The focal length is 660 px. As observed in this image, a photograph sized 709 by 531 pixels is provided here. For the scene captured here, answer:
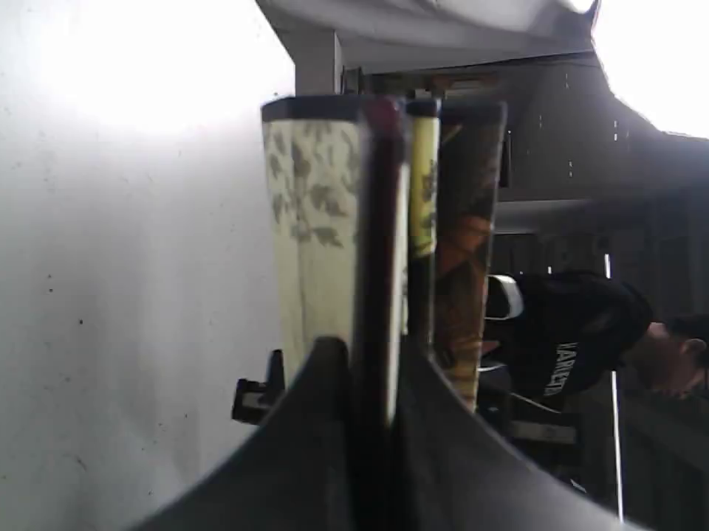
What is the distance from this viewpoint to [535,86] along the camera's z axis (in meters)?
5.58

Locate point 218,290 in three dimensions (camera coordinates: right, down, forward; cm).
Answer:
(-8.9, 1.7, 43.6)

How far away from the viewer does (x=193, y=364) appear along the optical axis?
1.277 feet

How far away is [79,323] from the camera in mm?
266

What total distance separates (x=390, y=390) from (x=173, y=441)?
29.0 cm

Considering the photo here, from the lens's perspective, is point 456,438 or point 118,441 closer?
point 456,438

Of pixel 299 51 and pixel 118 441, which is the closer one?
pixel 118 441

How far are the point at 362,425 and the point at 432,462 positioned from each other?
1.9 centimetres

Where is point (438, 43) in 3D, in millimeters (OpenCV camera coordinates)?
(337, -896, 2635)

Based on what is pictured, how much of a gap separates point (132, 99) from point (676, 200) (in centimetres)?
483.4

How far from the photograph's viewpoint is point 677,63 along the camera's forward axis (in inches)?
92.78

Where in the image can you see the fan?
(315,214)

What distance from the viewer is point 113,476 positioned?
29.1 cm

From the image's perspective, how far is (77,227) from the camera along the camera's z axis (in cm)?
26.6

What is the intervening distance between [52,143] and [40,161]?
1.1 cm

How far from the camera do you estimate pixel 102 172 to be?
287 mm

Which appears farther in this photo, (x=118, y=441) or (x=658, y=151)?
(x=658, y=151)

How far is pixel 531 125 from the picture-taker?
561.9 centimetres
